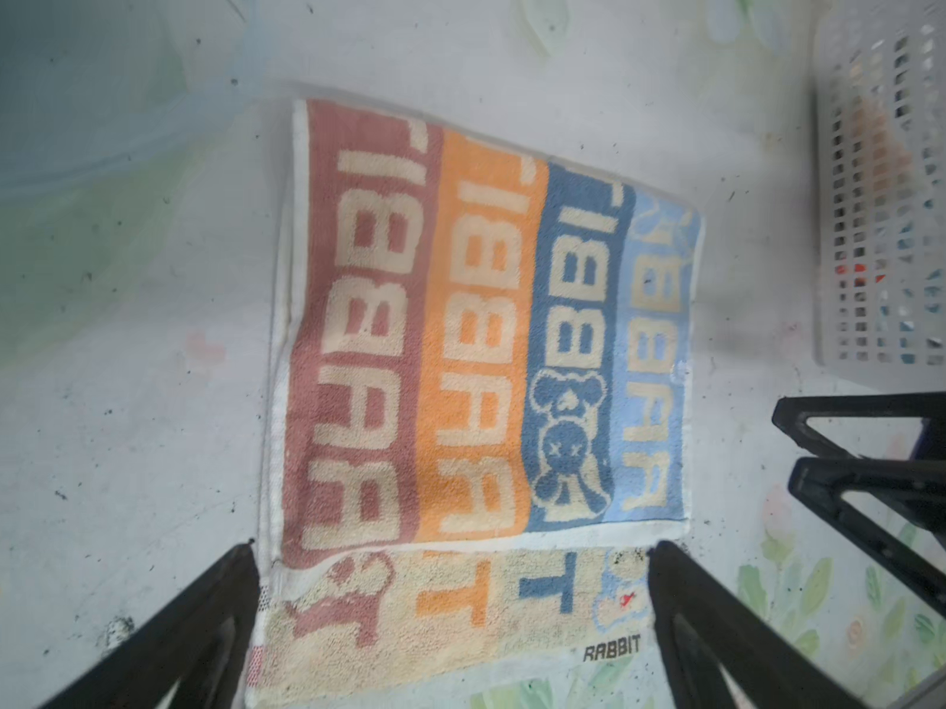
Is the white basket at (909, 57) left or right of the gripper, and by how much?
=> 30.4 centimetres to the right
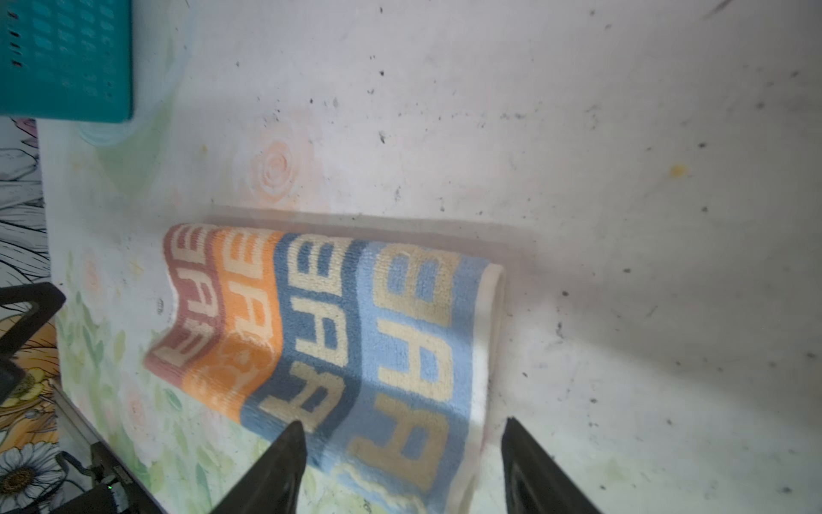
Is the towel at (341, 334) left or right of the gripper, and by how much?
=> 3.3 centimetres to the left
